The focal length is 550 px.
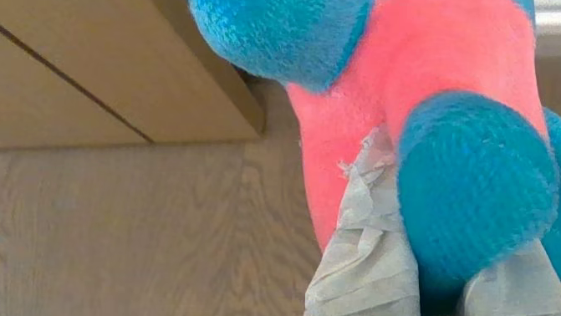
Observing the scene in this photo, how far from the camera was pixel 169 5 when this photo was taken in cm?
49.2

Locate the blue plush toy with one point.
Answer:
(414, 51)

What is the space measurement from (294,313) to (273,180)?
0.572ft

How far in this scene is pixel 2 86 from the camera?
0.633 meters

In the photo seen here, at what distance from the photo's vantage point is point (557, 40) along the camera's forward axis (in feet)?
2.192

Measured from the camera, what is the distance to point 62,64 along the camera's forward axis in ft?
1.893

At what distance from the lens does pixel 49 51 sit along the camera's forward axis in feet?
1.816

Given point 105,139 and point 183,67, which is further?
point 105,139

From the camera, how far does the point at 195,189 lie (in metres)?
0.757

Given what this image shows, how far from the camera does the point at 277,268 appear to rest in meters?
0.694

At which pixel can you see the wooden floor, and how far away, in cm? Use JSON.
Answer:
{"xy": [47, 277], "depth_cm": 77.2}

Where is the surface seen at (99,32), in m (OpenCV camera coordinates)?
(-0.156, -0.111, 0.513)

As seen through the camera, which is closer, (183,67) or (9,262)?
(183,67)

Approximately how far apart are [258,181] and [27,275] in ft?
1.085

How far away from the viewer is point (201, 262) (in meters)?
0.723

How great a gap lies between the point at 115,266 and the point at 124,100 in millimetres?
233

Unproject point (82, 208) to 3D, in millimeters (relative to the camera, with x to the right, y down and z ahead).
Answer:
(-263, 69, 790)

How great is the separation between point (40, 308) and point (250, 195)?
0.308 meters
